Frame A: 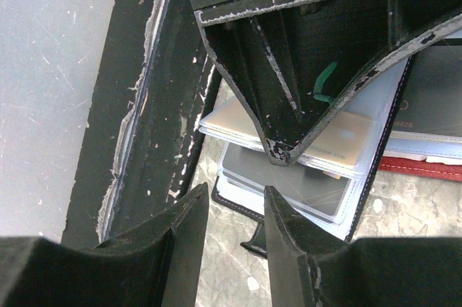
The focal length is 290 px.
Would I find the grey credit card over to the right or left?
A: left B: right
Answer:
B
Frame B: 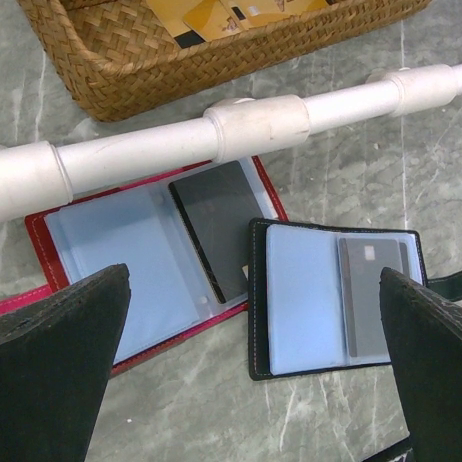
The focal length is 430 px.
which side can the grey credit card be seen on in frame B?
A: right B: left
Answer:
A
